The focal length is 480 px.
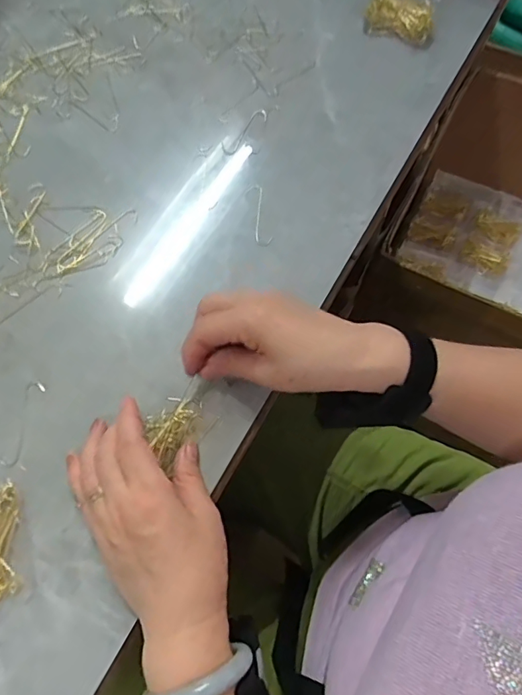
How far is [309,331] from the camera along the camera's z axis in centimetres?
31.5

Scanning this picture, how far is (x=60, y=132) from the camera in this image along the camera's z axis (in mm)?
467

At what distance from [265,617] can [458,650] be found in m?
0.285

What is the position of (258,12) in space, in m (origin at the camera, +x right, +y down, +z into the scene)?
(-0.003, -0.369, 0.547)

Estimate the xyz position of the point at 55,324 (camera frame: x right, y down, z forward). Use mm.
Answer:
(-164, -18, 389)

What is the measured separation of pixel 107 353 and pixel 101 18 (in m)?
0.395

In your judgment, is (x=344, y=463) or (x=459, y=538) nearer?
(x=459, y=538)

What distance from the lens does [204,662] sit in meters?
0.260

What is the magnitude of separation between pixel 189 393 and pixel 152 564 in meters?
0.129

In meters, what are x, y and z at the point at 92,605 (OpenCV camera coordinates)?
(-0.111, 0.170, 0.313)

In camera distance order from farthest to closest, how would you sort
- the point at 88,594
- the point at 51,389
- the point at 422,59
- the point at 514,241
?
the point at 514,241
the point at 422,59
the point at 51,389
the point at 88,594

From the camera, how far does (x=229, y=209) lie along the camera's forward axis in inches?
17.31

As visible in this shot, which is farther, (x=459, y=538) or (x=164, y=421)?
(x=164, y=421)

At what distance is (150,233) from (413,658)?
0.361 metres

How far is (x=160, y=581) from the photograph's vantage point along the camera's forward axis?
27.8cm

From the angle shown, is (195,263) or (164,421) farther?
(195,263)

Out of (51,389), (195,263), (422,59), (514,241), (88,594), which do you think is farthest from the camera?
(514,241)

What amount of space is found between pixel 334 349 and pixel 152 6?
48.1 centimetres

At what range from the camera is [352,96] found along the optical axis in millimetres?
482

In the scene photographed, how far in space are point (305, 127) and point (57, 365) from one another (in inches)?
12.61

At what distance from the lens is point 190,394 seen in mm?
370

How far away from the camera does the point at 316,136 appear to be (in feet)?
1.538

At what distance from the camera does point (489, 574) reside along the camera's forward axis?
9.25 inches
